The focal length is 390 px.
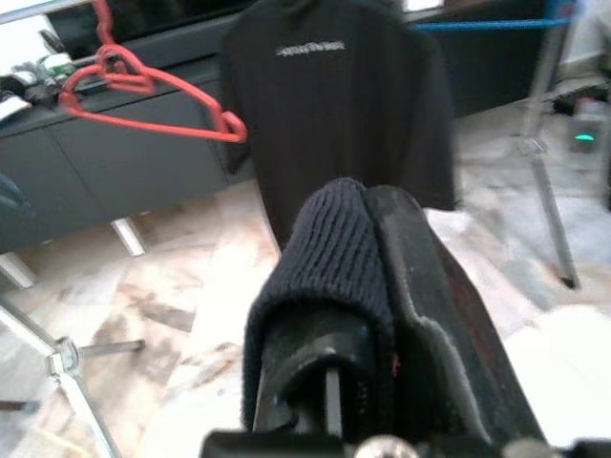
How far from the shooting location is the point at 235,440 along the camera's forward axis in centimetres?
5.6

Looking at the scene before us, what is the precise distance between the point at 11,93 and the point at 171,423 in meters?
0.95

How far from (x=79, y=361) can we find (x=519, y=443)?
33.20 inches

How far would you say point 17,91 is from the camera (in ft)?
3.52

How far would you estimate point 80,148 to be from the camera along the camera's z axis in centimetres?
100.7

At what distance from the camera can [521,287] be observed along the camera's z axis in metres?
1.00

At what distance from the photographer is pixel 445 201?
0.66 m

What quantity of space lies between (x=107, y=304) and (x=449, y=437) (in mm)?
1319

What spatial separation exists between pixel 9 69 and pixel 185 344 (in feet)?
3.34

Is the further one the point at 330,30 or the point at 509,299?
the point at 509,299

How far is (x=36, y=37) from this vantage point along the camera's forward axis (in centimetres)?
117.1

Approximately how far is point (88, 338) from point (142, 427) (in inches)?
14.39

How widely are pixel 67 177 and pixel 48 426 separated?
62.2 cm

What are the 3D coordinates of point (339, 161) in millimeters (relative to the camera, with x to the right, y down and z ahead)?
(60, -114, 707)

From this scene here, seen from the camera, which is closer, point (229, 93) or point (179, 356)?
point (229, 93)

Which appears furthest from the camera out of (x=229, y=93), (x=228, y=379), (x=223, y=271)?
(x=223, y=271)

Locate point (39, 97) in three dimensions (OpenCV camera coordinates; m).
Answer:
(-0.728, -0.345, 1.049)

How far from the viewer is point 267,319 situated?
3.40 inches

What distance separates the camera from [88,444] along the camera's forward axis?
0.87 meters

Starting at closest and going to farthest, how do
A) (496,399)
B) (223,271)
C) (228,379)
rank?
1. (496,399)
2. (228,379)
3. (223,271)

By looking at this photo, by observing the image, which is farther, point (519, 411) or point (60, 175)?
point (60, 175)

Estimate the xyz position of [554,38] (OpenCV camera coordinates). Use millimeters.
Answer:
(498, -374, 777)

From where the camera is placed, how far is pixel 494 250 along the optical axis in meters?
1.12
